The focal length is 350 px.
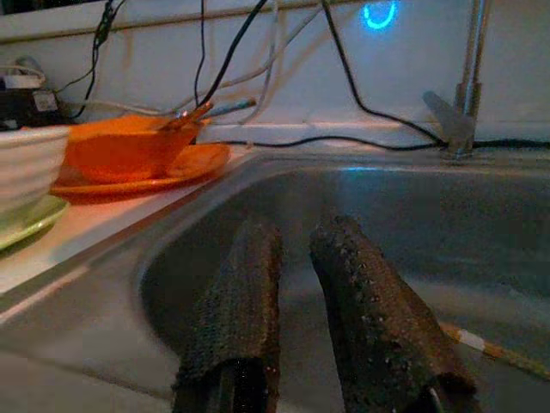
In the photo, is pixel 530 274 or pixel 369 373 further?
pixel 530 274

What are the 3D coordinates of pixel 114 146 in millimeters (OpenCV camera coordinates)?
(-150, -55, 326)

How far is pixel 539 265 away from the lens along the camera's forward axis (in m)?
0.383

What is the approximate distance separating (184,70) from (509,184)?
0.477 meters

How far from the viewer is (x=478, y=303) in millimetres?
405

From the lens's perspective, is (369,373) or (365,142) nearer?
(369,373)

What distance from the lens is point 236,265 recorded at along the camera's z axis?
0.073 m

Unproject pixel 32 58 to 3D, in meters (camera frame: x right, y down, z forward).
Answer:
(-0.470, -0.286, 0.673)

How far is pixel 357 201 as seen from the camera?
1.409 ft

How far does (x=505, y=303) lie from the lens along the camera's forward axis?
0.399 m

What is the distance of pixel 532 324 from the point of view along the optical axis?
0.381 metres

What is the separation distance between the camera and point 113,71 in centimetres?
60.8

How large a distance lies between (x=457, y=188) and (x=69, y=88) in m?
0.686

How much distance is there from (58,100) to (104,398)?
692mm

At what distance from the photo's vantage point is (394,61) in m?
0.450

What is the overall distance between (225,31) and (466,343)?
507 mm

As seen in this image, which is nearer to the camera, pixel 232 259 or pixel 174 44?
pixel 232 259

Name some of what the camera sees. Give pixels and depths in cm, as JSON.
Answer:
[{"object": "thin stick", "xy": [490, 349], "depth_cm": 36.2}]
